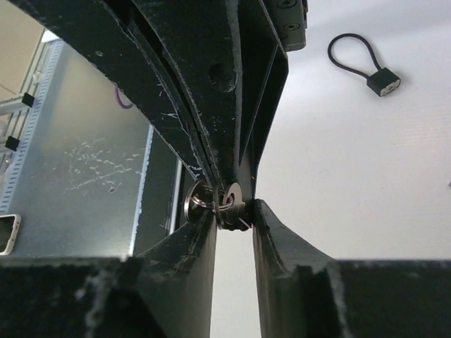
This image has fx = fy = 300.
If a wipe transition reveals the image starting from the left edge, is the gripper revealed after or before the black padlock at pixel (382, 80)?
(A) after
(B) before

(B)

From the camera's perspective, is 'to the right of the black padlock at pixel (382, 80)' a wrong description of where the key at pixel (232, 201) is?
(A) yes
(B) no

(A)

